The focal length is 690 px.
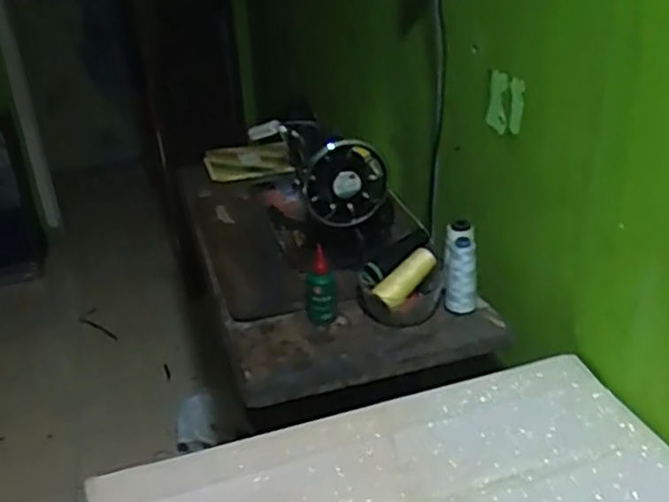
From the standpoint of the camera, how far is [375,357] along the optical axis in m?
0.93

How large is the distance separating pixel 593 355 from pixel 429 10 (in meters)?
0.57

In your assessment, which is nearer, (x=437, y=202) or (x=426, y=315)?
(x=426, y=315)

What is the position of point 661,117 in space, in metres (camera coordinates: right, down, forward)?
(0.323, -0.133, 0.680)

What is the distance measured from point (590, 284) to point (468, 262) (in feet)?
0.58

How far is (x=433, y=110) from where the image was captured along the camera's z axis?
3.671ft

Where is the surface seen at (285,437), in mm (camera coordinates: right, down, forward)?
(-56, 212, 785)

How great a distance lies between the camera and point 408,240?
1.01 m

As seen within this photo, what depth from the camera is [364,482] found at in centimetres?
72.5

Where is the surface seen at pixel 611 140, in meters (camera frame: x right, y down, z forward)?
(0.305, -0.121, 0.755)

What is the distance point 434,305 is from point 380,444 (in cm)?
27.1

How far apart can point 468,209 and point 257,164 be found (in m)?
0.54

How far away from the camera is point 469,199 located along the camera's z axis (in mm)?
1095

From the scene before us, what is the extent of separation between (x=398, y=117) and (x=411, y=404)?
628mm

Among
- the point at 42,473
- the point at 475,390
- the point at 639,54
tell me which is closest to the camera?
the point at 639,54

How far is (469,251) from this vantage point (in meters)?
0.96

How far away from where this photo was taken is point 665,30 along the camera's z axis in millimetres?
645

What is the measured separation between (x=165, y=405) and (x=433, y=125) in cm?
116.9

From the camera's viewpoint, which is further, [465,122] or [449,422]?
[465,122]

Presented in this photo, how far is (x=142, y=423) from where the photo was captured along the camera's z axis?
1.89 meters

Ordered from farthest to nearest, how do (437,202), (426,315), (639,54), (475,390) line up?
(437,202) > (426,315) > (475,390) > (639,54)

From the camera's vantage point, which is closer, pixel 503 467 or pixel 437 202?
pixel 503 467

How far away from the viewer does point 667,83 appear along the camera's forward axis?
2.174ft
